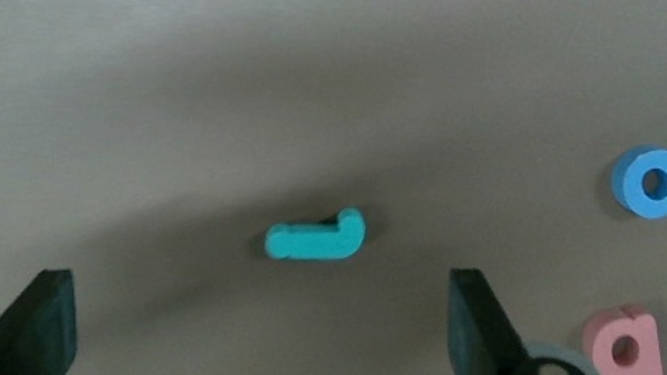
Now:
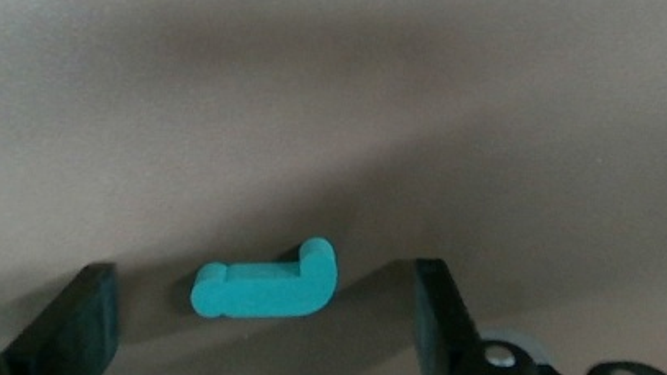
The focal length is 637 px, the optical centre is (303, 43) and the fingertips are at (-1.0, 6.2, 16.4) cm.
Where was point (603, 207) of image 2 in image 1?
[543, 192]
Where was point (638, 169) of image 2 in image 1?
[566, 166]
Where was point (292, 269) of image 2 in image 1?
[333, 227]
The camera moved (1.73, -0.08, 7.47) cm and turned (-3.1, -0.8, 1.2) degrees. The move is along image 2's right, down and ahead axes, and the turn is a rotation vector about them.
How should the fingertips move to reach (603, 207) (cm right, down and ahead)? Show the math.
In image 1: (543, 192)
Lens distortion: small
With the camera's turn undone = (543, 192) rotated by (3.1, 0.8, -1.2) degrees = (553, 152)
Shift in y = 152 - 207 = -55 px
Pixels from centre = 152 - 43 = 109 px
Depth = (focal length * move down - pixels from centre * move ahead) / shift = (637 * (-0.08) - 109 * 7.47) / (-55) = (-50.96 - 814.23) / (-55) = -865.19 / (-55) = 15.7 cm
Right of the camera = (x - centre x) * depth / focal length = (603 - 303) * 15.7 / 637 = 7.4 cm
Down from the camera = (y - centre y) * depth / focal length = (207 - 43) * 15.7 / 637 = 4.0 cm
Offset = (right, down, depth) - fingertips = (7.4, 4.0, 15.7) - (-1.0, 6.2, 16.4) = (8.4, -2.2, -0.7) cm
Between the fingers? no
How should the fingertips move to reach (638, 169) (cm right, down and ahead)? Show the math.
In image 1: (566, 166)
Lens distortion: small
With the camera's turn undone = (566, 166) rotated by (3.1, 0.8, -1.2) degrees = (576, 126)
Shift in x = 576 - 638 = -62 px
Pixels from centre = 576 - 303 = 273 px
Depth = (focal length * move right - pixels from centre * move ahead) / shift = (637 * 1.73 - 273 * 7.47) / (-62) = (1102.01 - 2039.31) / (-62) = -937.3 / (-62) = 15.1 cm
Right of the camera = (x - centre x) * depth / focal length = (638 - 303) * 15.1 / 637 = 7.9 cm
Down from the camera = (y - centre y) * depth / focal length = (169 - 43) * 15.1 / 637 = 3.0 cm
Offset = (right, down, depth) - fingertips = (7.9, 3.0, 15.1) - (-1.0, 6.2, 16.4) = (8.9, -3.2, -1.3) cm
Between the fingers? no
